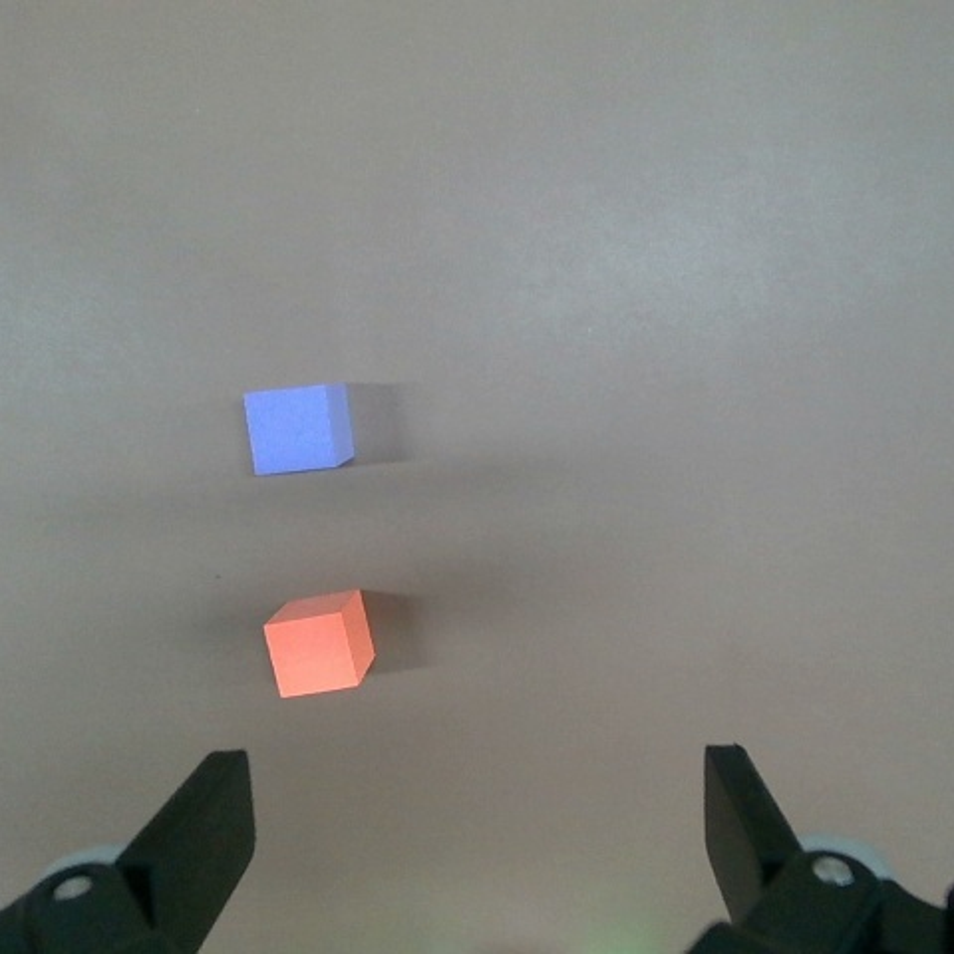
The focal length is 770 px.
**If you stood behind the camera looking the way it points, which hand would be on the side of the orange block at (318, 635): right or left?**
left

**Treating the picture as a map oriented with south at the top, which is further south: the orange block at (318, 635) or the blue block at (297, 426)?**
the blue block

